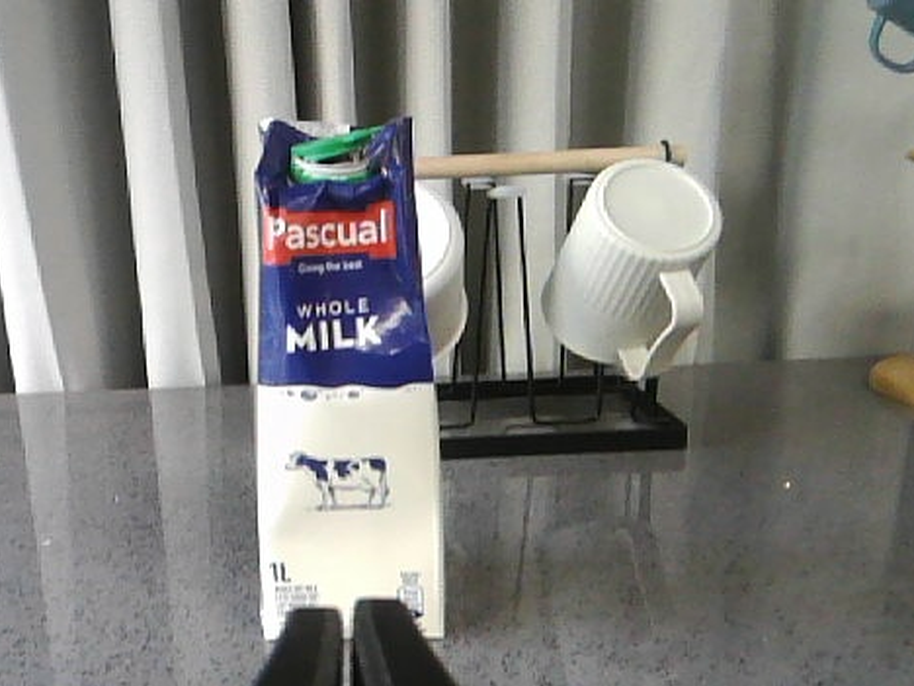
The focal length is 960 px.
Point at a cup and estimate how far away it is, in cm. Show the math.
Pixel: (623, 301)
Edges: (597, 361), (681, 170)
Span in pixels = sqrt((681 - 597)^2 + (361 - 170)^2) = 209 px
True span ≈ 12.0 cm
Depth = focal length * true span / span in pixels = 960 * 12.0 / 209 = 55.1 cm
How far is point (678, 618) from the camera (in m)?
0.40
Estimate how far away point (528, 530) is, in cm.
49.0
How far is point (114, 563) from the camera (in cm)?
47.4
